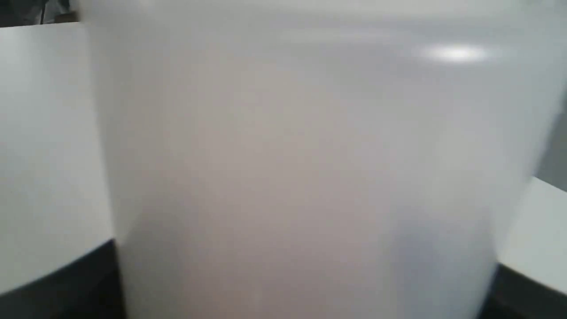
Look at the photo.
- Taking depth into account, what's the distance between pixel [40, 168] and pixel [538, 252]? Roughly is fine. Write numbers in words.
- thirty-seven centimetres
- Pixel [44, 243] or pixel [40, 130], farther from camera?
- pixel [40, 130]
- From the camera's point of view, which is nearer: pixel [10, 110] or pixel [9, 256]?
- pixel [9, 256]
- So how far away from us is pixel [38, 132] in this picture? Roughly is fine. Write numbers in words.
- thirty-three centimetres
- How far does the camera sit from pixel [40, 168]? Roughly is fine. Write numbers in words.
- twenty-nine centimetres
